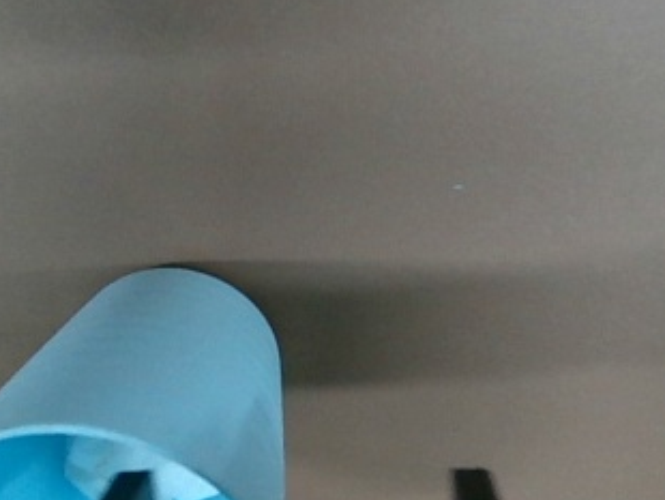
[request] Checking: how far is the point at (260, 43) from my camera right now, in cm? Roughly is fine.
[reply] About 20 centimeters.
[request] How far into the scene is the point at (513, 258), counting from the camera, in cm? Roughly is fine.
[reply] About 22 centimeters.
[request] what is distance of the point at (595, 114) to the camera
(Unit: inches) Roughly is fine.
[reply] About 8 inches.
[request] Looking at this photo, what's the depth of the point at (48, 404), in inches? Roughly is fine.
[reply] About 6 inches.
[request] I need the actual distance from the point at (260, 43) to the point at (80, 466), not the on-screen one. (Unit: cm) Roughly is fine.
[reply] About 12 centimeters.
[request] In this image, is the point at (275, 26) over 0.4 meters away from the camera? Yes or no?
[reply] No.
